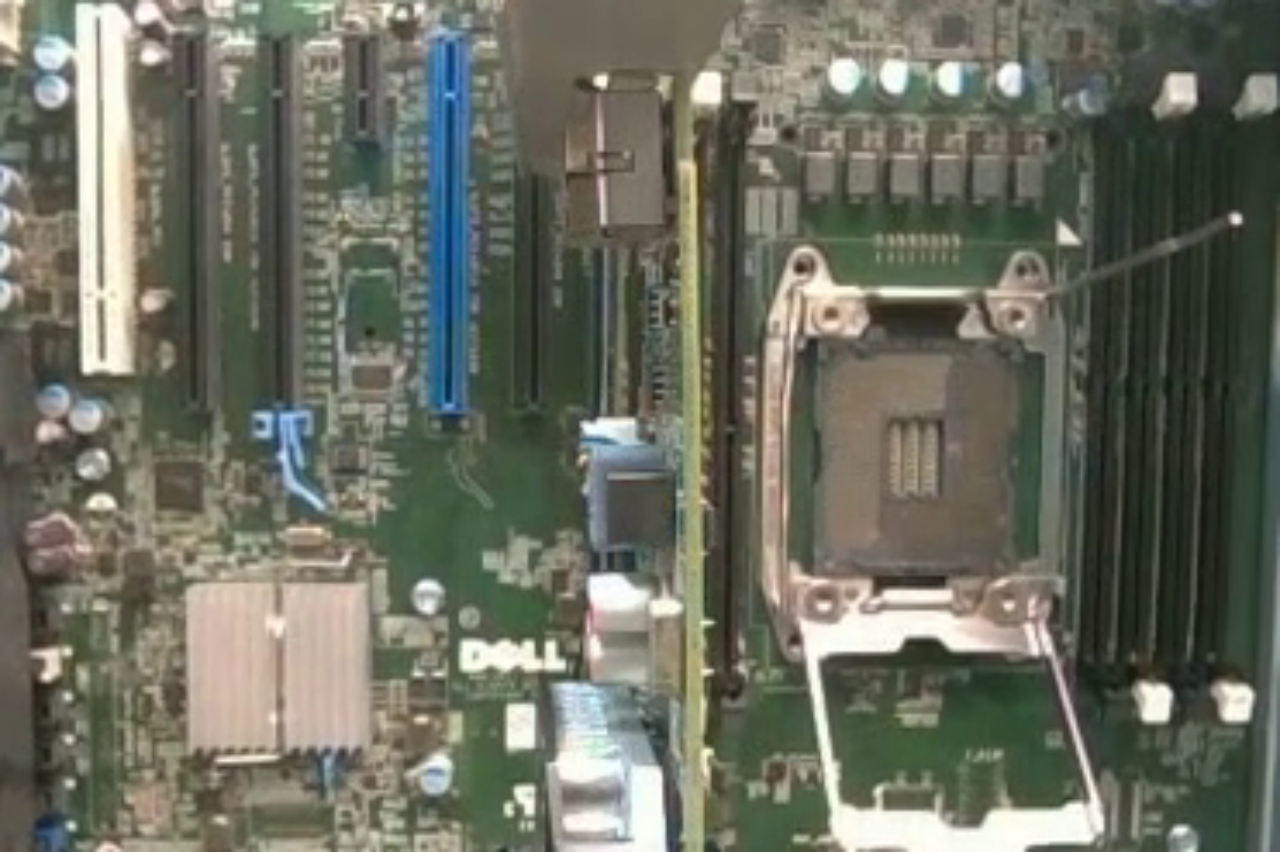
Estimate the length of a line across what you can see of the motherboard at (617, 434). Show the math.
True size: about 30.7 cm
Edges: (36, 473), (1261, 392)
Size in pixels = sqrt((1261 - 36)^2 + (473 - 392)^2) = 1228 px
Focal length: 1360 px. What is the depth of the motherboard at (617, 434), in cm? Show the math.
Distance = focal length * true size / size in pixels = 1360 * 30.7 / 1228 = 34.0 cm
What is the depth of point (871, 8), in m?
0.33
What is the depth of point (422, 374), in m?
0.34
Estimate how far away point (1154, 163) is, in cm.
33.5
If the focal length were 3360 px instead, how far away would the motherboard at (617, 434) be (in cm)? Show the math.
Distance = focal length * true size / size in pixels = 3360 * 30.7 / 1228 = 84.0 cm
